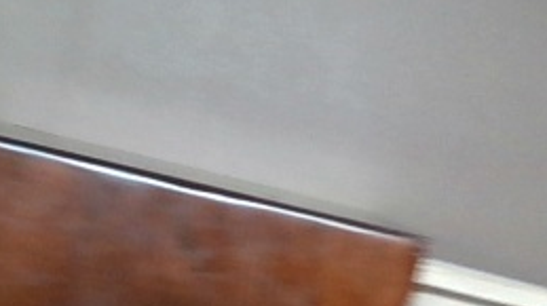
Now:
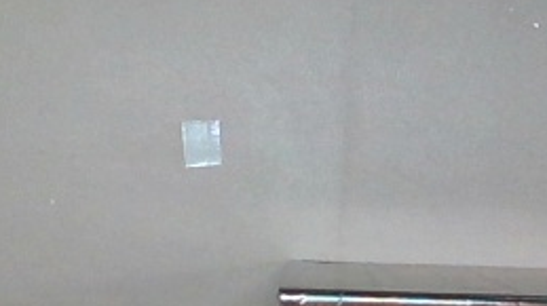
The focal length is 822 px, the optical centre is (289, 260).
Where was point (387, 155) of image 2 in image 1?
[113, 40]
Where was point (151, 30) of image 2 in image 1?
out of view
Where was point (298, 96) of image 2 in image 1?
out of view
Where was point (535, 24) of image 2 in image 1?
out of view
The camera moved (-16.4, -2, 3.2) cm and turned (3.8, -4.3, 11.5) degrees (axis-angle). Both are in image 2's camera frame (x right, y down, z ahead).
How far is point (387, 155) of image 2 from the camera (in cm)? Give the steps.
In image 1: (113, 40)
Lens distortion: small
With the camera's turn undone = (113, 40) rotated by (-3.8, 4.3, -11.5) degrees = (145, 132)
Parallax in x = 145 - 387 = -242 px
Pixels from centre = 145 - 289 = -144 px
Depth = (focal length * move right - pixels from centre * move ahead) / parallax = (822 * (-16.4) - (-144) * 3.2) / (-242) = (-13480.8 - (-460.8)) / (-242) = -13020 / (-242) = 53.8 cm
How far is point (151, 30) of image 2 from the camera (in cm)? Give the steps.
In image 1: out of view, so can't triangulate
Depth: about 53.0 cm
